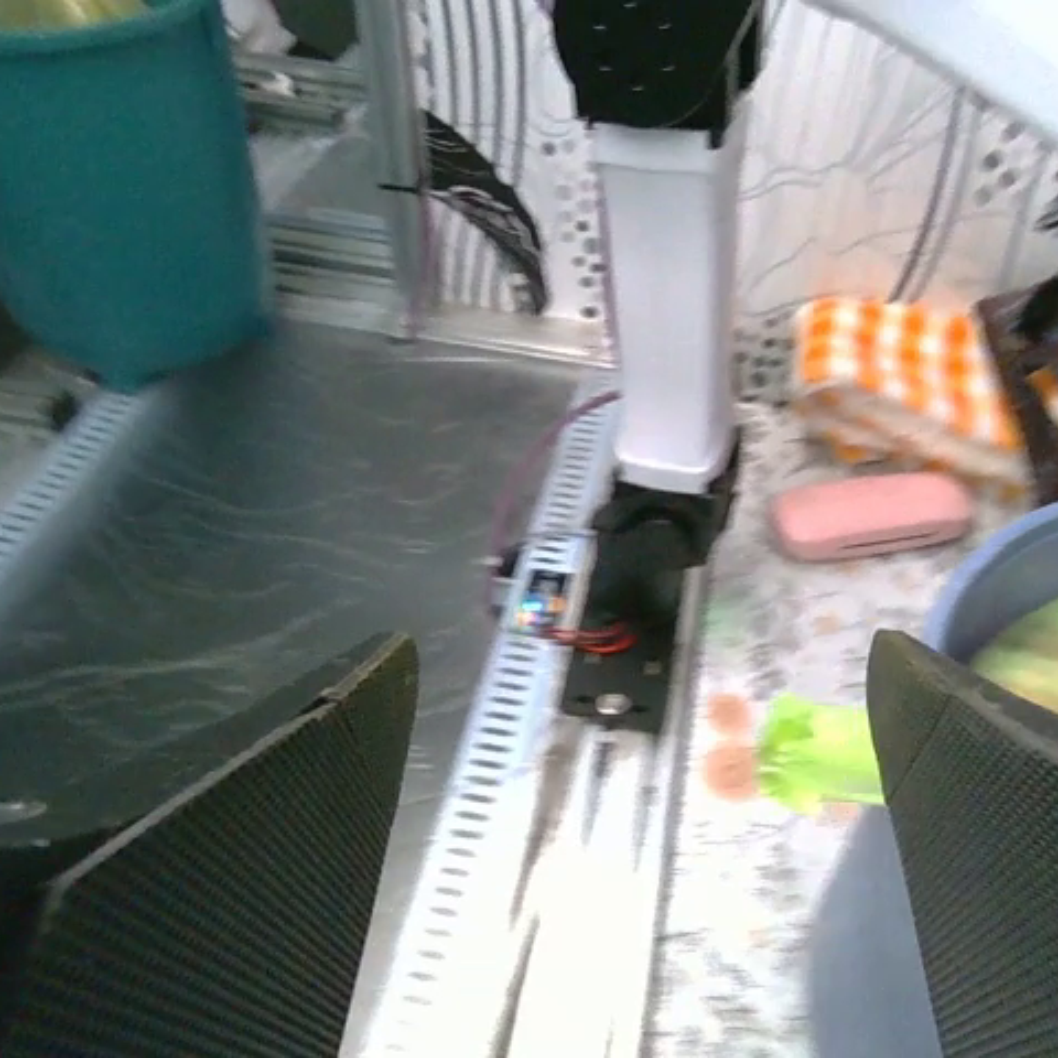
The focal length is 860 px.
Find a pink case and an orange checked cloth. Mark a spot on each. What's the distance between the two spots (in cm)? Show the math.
Pink case: at (869, 514), depth ≈ 65.1 cm
Orange checked cloth: at (902, 364), depth ≈ 69.8 cm
Difference across the image ≈ 13.0 cm
Depth difference = 69.8 - 65.1 = 4.7 cm
Total distance = √(difference across the image² + depth difference²) = √(13.0² + 4.7²) = 13.8 cm
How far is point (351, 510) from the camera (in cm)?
64.9
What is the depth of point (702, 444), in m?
0.451
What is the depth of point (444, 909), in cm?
46.1
